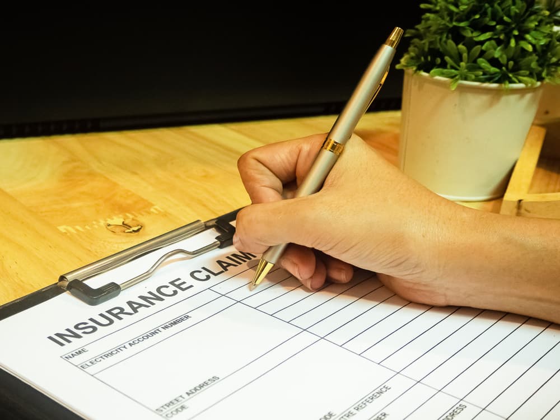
Q: How wide must the gripper open to fit around the pen near <339, 135>? Answer in millimetres.
A: 10 mm
Q: Pick the nearer of the white flower pot near <463, 135> and the clipboard clip lever near <140, 251>.
A: the clipboard clip lever
Q: Is the white flower pot near <463, 135> small enough across to fit a 40 mm opening?
A: no
Q: how wide the pen barrel near <362, 94> is? Answer in millimetres.
A: 10 mm
Q: Tell me which is bigger: the pen near <339, 135> or the pen barrel near <362, 94>.
A: the pen
